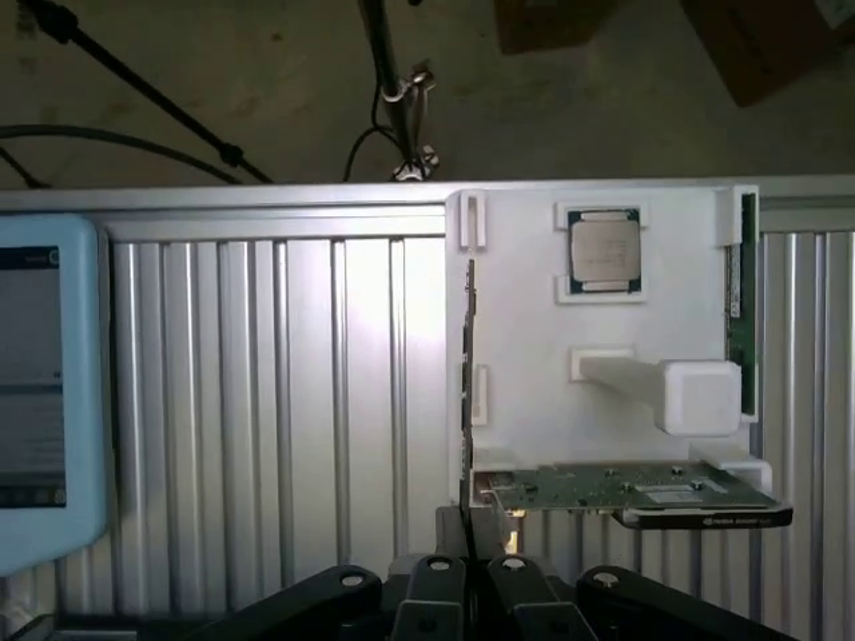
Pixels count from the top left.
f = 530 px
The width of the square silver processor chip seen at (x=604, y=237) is 1.7 inches.
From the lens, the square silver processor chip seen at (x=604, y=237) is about 12.8 inches away.
